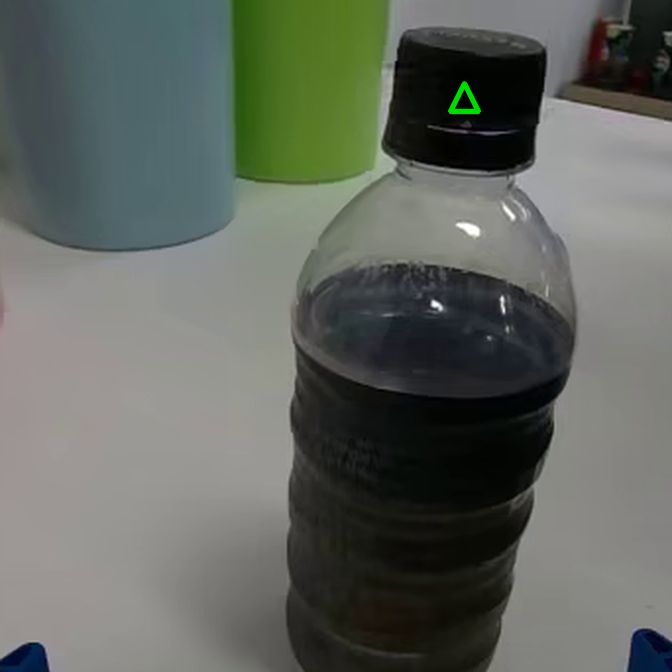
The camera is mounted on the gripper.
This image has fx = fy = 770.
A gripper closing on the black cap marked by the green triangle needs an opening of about 2.9cm.
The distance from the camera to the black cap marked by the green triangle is 14.5cm.
